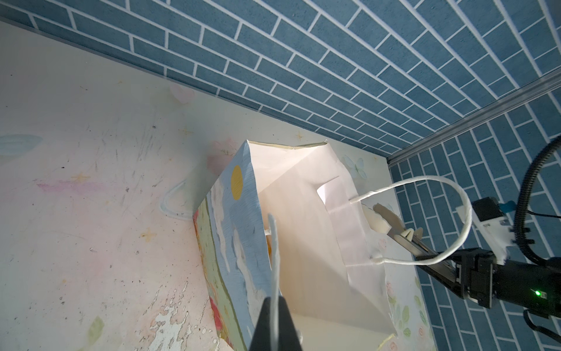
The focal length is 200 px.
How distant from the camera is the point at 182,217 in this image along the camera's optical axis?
0.377 metres

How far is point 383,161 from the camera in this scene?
0.823m

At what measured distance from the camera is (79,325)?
0.272m

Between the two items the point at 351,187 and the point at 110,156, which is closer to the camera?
the point at 351,187

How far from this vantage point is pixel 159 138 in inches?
15.83

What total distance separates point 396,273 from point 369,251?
56.5 cm

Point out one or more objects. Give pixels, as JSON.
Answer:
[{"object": "white cord handle", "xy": [275, 261]}]

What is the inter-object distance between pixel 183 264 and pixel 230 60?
16.21 inches

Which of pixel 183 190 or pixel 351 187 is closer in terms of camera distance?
pixel 351 187

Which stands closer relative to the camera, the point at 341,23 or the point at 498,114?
the point at 341,23

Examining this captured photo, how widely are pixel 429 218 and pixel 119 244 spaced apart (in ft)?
3.091

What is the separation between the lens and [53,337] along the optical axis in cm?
25.8

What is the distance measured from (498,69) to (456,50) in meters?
0.163

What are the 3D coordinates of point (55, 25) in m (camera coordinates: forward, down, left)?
(0.368, -0.291, 0.404)

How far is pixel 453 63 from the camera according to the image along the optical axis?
47.8 centimetres

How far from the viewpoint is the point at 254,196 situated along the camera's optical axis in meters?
0.151

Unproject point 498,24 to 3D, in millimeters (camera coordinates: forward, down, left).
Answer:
(404, -319, -457)

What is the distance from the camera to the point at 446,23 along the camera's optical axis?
1.302ft
